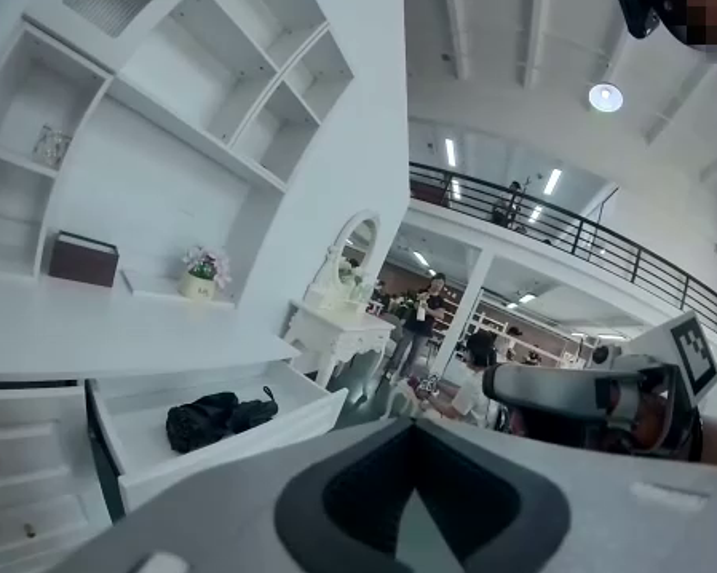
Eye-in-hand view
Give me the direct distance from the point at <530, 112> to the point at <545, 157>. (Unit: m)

1.03 m.

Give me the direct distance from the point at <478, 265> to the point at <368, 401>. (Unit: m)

2.83 m.

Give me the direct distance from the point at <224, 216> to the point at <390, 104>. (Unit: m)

1.42 m.

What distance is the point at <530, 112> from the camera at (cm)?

365 cm.

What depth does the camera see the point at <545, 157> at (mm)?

3899 mm.

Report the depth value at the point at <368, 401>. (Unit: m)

2.37 m.

